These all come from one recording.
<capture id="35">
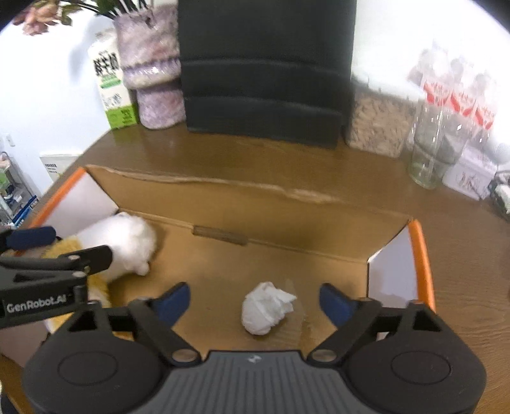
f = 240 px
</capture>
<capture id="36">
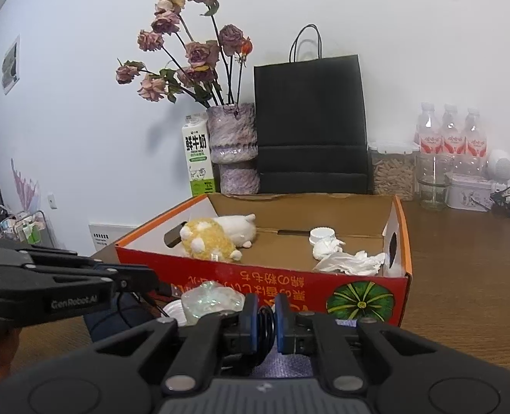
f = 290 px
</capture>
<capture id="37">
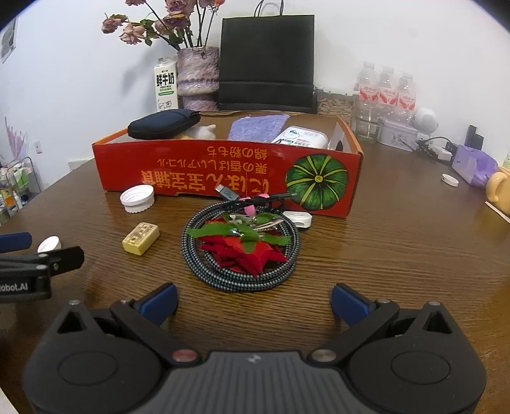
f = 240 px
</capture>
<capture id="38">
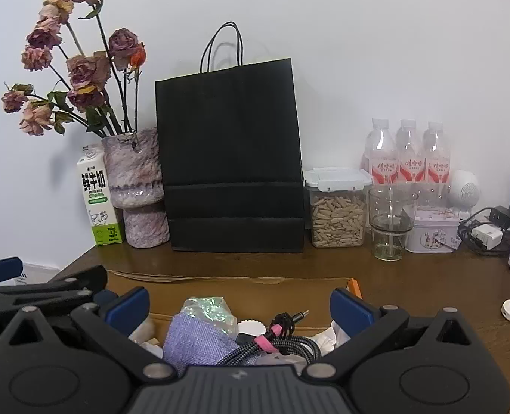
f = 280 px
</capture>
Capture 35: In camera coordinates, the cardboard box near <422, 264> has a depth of 13 cm.
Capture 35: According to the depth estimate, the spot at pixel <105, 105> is 39 cm from the camera.
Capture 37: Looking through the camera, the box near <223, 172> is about 24 cm away.
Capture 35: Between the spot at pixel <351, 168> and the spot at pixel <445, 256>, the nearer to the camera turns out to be the spot at pixel <445, 256>.
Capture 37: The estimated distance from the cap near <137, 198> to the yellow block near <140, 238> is 7 cm.
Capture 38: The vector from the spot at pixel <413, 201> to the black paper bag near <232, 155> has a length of 35 cm.
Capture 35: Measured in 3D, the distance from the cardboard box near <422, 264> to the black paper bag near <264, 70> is 31 cm.
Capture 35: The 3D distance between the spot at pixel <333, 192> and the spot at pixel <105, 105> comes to 49 cm.
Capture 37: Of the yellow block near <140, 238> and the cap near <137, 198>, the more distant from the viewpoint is the cap.
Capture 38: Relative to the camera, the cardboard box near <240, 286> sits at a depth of 30 cm.
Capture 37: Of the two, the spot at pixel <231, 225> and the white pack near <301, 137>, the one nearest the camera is the spot at pixel <231, 225>.
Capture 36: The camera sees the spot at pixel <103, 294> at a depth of 14 cm.
